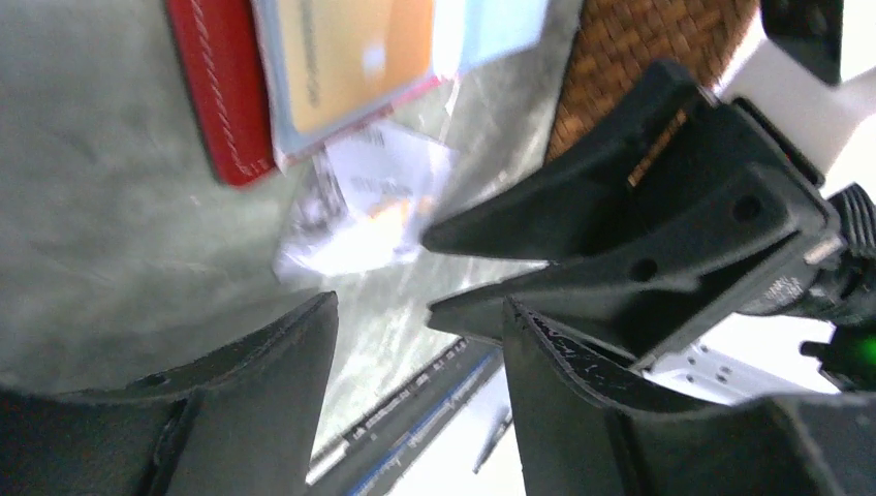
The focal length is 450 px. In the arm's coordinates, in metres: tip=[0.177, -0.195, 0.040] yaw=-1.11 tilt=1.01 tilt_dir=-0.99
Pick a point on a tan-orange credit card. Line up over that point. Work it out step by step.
Tan-orange credit card: at (356, 41)
Going straight down, the gripper lands at: (344, 264)
Offset right in the picture ≈ 0.005 m
Offset up in the picture ≈ 0.079 m
Picture right, in the arm's axes = (cos(yaw), sin(yaw)) = (cos(-1.11), sin(-1.11)) = (0.445, -0.896)
Picture up, in the arm's axes = (-sin(yaw), cos(yaw)) = (0.896, 0.445)
Move = offset right · picture right + offset up · picture up = 0.005 · (0.445, -0.896) + 0.079 · (0.896, 0.445) = (0.073, 0.031) m
Target = tip + move = (0.177, -0.195) + (0.073, 0.031) = (0.250, -0.164) m
Distance to move = √(0.073² + 0.031²) = 0.079 m
Lined up before moving (within 0.02 m)? 0.079 ≥ 0.02, so no
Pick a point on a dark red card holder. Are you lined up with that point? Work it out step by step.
Dark red card holder: at (214, 26)
Going straight down, the gripper lands at: (344, 264)
Offset right in the picture ≈ -0.026 m
Offset up in the picture ≈ 0.090 m
Picture right, in the arm's axes = (cos(yaw), sin(yaw)) = (cos(-1.11), sin(-1.11)) = (0.445, -0.896)
Picture up, in the arm's axes = (-sin(yaw), cos(yaw)) = (0.896, 0.445)
Move = offset right · picture right + offset up · picture up = -0.026 · (0.445, -0.896) + 0.090 · (0.896, 0.445) = (0.069, 0.063) m
Target = tip + move = (0.177, -0.195) + (0.069, 0.063) = (0.246, -0.132) m
Distance to move = √(0.069² + 0.063²) = 0.093 m
Lined up (within 0.02 m)? 0.093 ≥ 0.02, so no
